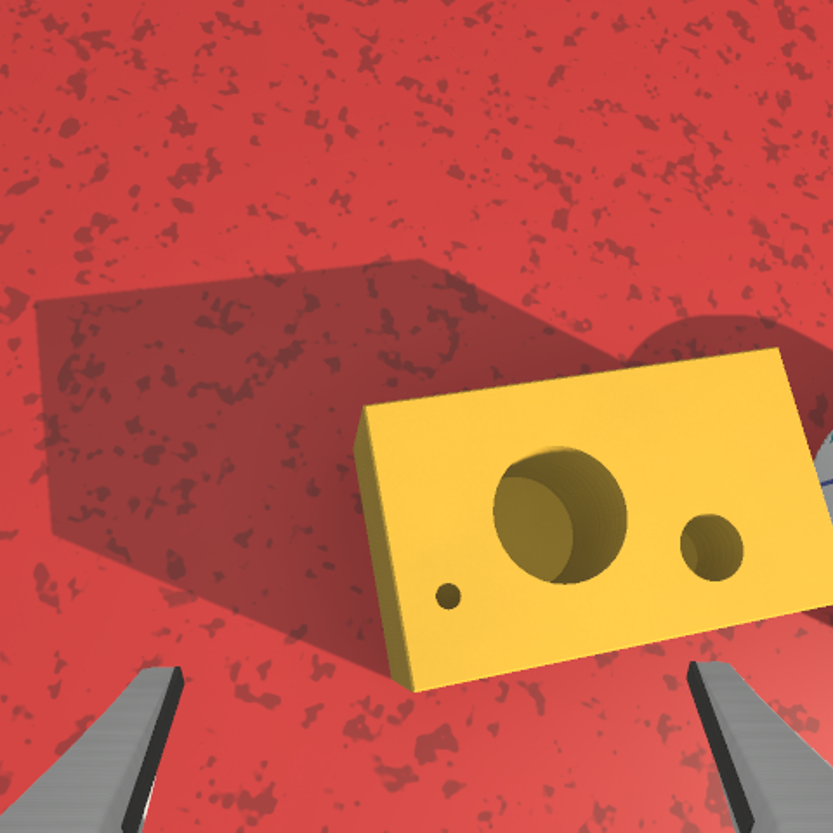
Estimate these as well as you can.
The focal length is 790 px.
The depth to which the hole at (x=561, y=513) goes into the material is 41 mm.
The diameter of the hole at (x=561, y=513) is 33 mm.
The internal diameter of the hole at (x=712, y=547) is 16 mm.
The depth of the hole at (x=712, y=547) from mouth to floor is 24 mm.
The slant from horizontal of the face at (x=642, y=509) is 0°.
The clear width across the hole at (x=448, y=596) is 6 mm.
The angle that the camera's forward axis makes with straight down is 17°.
